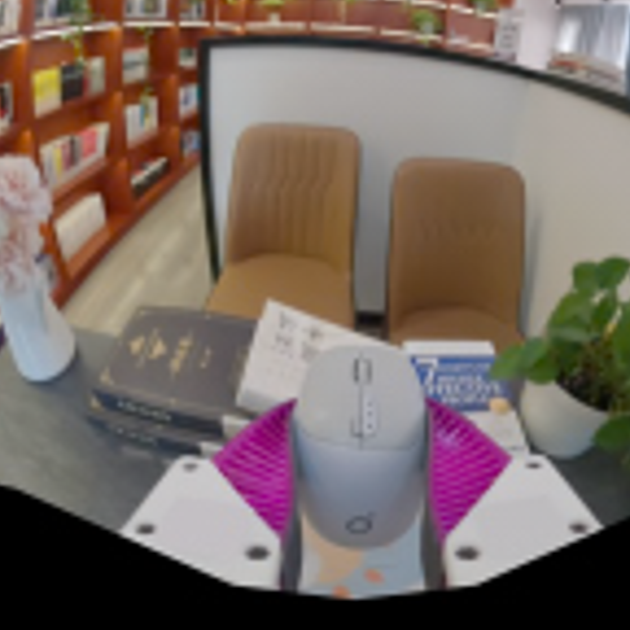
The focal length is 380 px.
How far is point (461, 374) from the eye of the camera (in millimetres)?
500

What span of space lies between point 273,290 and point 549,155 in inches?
36.43

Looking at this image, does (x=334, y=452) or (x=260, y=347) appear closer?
(x=334, y=452)

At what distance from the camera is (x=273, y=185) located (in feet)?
3.835

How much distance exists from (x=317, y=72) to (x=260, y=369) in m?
1.051

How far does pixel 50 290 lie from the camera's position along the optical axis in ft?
5.322

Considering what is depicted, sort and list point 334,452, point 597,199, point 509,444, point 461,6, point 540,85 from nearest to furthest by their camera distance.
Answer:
point 334,452
point 509,444
point 597,199
point 540,85
point 461,6

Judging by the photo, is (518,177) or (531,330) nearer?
(518,177)

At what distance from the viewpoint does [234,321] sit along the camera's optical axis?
51.5cm

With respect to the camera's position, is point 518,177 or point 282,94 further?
point 282,94

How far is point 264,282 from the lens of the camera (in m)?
1.159

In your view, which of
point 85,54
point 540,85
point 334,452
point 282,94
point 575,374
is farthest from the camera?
point 85,54

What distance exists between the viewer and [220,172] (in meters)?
1.310

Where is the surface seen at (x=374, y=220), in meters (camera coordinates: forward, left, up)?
(1.360, -0.214, 0.342)

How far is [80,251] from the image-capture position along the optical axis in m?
1.958

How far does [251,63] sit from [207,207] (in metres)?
0.574

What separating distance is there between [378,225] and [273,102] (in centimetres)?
58.4

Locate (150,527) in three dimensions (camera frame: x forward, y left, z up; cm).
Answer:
(7.4, 4.0, -5.2)

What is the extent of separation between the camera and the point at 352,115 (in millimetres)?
1130

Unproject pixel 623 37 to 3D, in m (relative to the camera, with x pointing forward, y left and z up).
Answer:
(1.720, -2.594, 2.241)

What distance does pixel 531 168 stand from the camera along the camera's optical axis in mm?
1020

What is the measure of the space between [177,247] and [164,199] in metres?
0.789

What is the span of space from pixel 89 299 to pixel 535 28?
15.536ft
